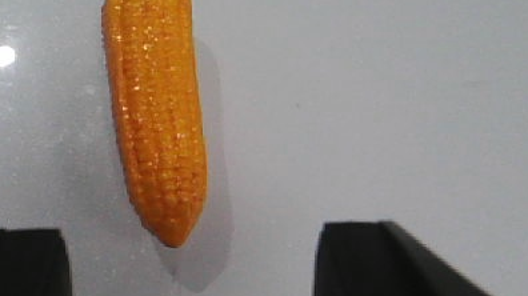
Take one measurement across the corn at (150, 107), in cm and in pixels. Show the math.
True span ~ 3.9 cm
Opposite edges: (114, 111), (198, 103)
Span in the image = sqrt((198 - 114)**2 + (111 - 103)**2) = 84 px
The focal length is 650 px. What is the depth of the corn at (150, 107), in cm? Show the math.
Distance = focal length * true span / span in the image = 650 * 3.9 / 84 = 30.2 cm
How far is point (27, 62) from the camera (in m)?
0.35
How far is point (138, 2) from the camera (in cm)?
31.3
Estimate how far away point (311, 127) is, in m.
0.33
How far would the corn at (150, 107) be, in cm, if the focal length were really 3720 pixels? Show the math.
Distance = focal length * true span / span in the image = 3720 * 3.9 / 84 = 172.7 cm
